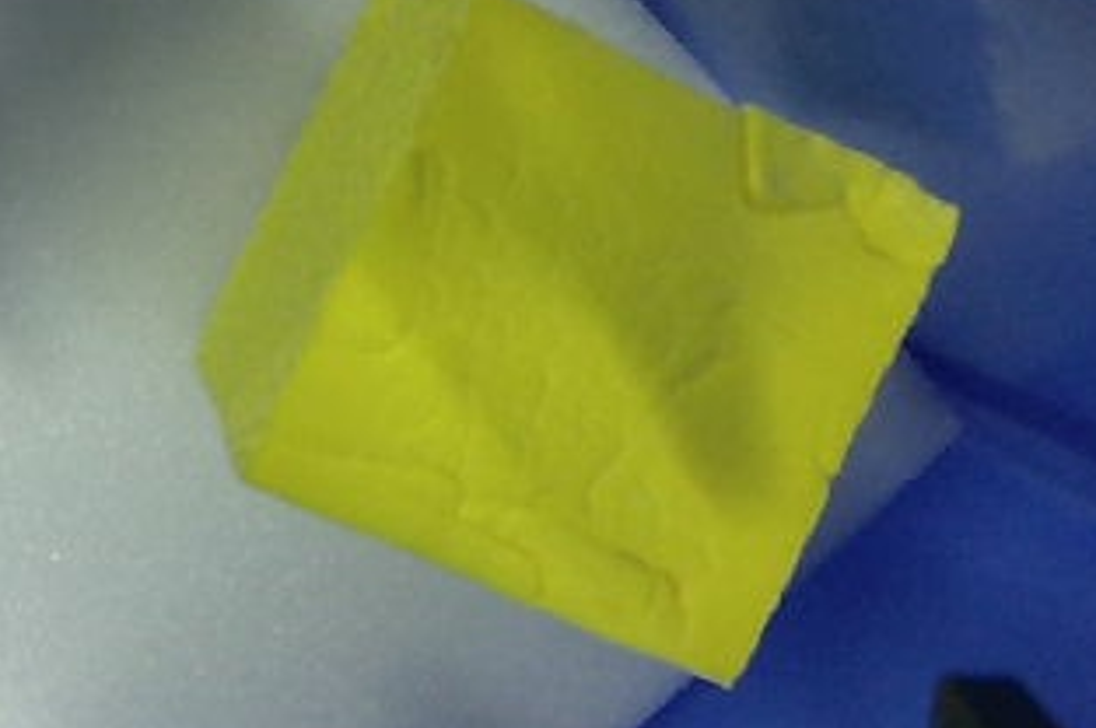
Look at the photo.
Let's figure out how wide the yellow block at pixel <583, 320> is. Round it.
8 cm.
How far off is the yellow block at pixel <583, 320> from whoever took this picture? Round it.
17 cm.
